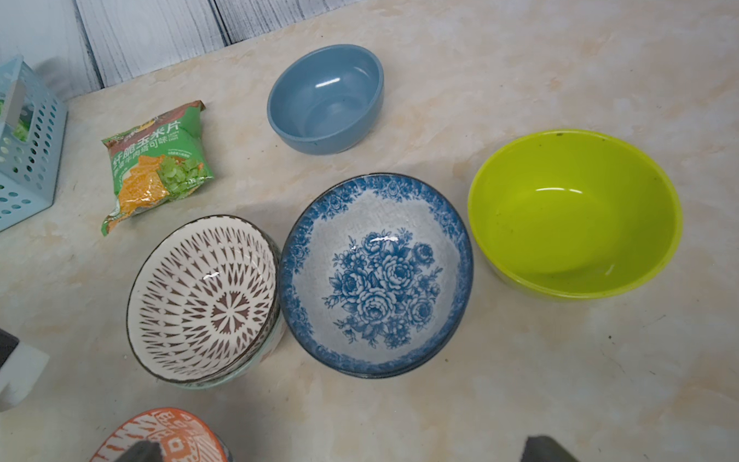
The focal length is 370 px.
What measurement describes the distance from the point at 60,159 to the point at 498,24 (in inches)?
22.09

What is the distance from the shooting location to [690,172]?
0.919 ft

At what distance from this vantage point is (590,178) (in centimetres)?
26.7

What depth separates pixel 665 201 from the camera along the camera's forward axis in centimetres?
22.7

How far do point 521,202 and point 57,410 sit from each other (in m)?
0.421

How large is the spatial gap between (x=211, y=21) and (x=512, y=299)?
48.8 cm

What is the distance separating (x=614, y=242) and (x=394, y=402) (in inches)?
6.83

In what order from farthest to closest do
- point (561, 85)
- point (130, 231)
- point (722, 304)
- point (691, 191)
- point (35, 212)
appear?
1. point (35, 212)
2. point (130, 231)
3. point (561, 85)
4. point (691, 191)
5. point (722, 304)

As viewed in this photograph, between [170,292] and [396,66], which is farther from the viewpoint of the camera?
[396,66]

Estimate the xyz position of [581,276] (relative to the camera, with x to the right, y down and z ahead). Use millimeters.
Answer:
(136, 27, 253)

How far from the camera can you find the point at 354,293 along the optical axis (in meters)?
0.256

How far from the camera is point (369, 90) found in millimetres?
356

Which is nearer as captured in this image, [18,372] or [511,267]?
[18,372]

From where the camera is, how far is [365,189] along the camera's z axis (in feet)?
0.797

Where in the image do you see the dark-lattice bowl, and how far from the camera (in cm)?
[208, 296], 27.6 cm

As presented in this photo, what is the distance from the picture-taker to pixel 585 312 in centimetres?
25.2

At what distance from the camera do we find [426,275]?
0.808ft

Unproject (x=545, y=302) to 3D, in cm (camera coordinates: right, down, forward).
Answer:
(11.6, 4.5, 25.9)
